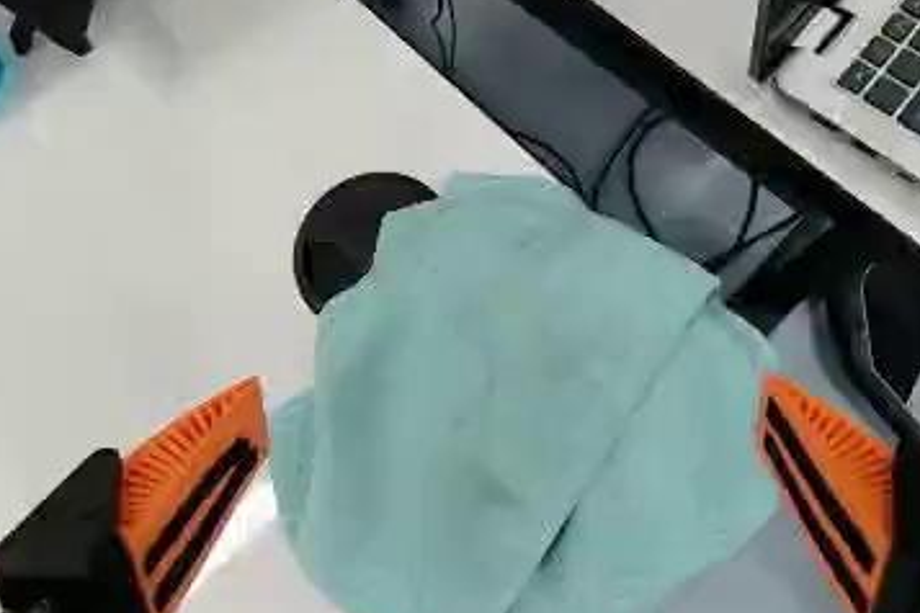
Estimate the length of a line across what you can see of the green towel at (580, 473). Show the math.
Real span ≈ 19.1 cm
Edges: (321, 324), (723, 555)
Span in pixels = √((723 - 321)² + (555 - 324)²) = 464 px
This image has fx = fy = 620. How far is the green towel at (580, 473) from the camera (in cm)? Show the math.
Distance = focal length × real span / span in pixels = 620 × 19.1 / 464 = 25.5 cm
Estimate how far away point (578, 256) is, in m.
0.273
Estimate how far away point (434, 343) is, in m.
0.261
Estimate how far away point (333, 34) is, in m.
0.370
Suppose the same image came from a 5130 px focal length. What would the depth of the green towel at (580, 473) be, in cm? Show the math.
Distance = focal length × real span / span in pixels = 5130 × 19.1 / 464 = 211.2 cm
